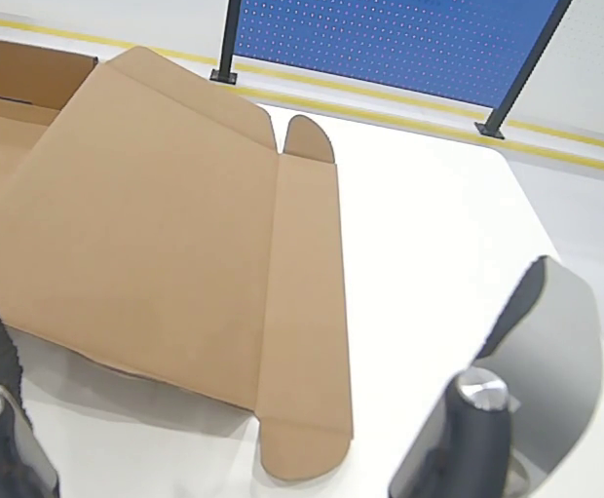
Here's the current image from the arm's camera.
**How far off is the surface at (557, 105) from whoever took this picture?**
Around 264.6 centimetres.

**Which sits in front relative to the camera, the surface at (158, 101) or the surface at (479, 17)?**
The surface at (158, 101).

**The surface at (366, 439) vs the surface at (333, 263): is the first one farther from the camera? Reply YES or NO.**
NO.

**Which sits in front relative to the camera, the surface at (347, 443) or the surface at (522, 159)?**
The surface at (347, 443).

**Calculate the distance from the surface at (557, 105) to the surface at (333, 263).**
Around 270.4 centimetres.

